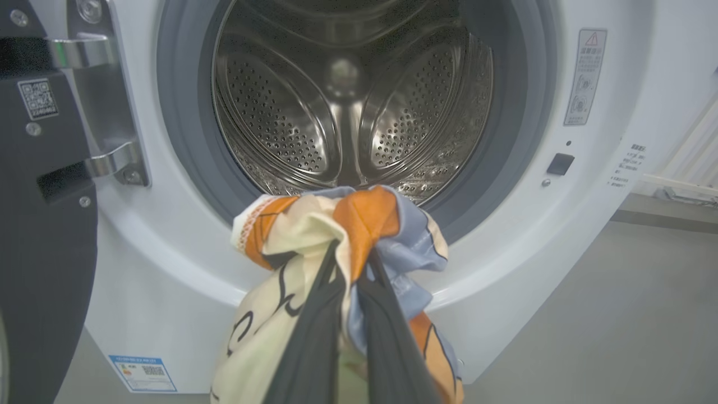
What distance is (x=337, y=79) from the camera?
49.9cm

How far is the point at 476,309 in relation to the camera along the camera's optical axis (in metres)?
0.363

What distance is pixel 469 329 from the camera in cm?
38.8

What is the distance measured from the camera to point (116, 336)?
0.312 m

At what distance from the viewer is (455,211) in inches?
11.92

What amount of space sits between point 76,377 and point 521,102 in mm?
702

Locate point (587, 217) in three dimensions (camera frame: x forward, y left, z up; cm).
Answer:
(29.3, -24.5, -2.5)

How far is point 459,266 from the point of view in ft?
1.094

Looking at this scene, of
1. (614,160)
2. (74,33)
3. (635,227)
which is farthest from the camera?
(635,227)

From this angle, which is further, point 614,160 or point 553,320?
point 553,320

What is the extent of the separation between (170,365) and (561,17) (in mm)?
551

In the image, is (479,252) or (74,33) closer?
(74,33)

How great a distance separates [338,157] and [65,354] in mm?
468

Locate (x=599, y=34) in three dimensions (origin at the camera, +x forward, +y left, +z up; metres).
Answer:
(0.206, -0.186, 0.124)

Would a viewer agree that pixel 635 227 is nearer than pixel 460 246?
No

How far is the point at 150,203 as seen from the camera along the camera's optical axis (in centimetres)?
23.7

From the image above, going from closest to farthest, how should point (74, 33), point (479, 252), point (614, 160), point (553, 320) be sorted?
point (74, 33), point (614, 160), point (479, 252), point (553, 320)

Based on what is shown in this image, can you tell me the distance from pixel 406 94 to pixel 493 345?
454 mm

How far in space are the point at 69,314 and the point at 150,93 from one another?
16.0 centimetres

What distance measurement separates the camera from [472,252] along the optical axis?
1.060 ft

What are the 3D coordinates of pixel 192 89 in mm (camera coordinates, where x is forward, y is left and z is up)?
(192, 116, 74)

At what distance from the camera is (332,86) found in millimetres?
504

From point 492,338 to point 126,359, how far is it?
0.498 meters
